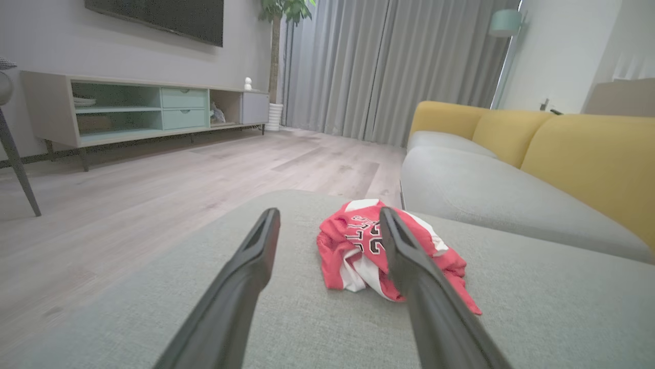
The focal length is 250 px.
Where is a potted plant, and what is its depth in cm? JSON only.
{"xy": [275, 61], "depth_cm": 311.0}
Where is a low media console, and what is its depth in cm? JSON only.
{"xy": [127, 109], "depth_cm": 150.6}
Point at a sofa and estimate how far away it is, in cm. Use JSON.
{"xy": [485, 190], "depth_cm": 76.1}
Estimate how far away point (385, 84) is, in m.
3.455
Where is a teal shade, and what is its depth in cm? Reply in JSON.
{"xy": [503, 23], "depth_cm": 250.4}
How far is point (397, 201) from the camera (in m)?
1.600
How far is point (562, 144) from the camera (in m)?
1.162
